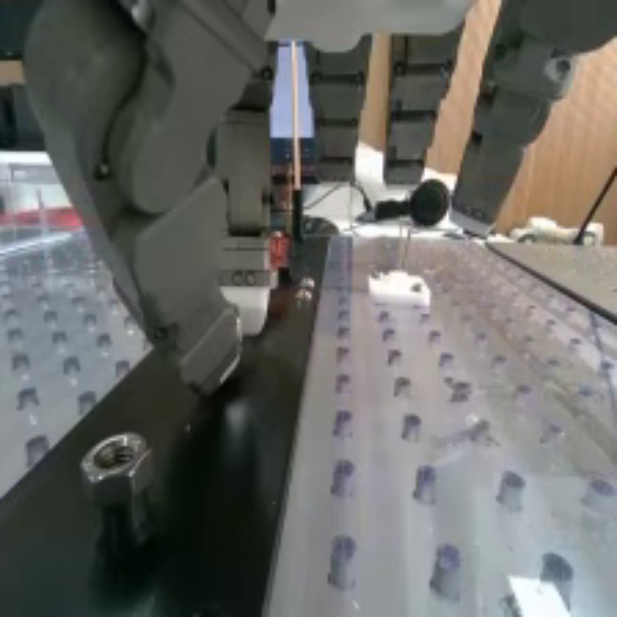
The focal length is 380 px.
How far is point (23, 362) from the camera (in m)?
0.170
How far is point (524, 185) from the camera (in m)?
2.583
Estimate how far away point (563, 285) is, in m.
0.299
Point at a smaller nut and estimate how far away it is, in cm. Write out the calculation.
Position in the image: (119, 466)
Endpoints: (104, 441), (132, 498)
Span in pixels = √((132 - 104)² + (498 - 441)²) = 64 px
Physical span ≈ 1.3 cm
Distance from the camera = focal length × physical span / span in pixels = 380 × 1.3 / 64 = 7.7 cm
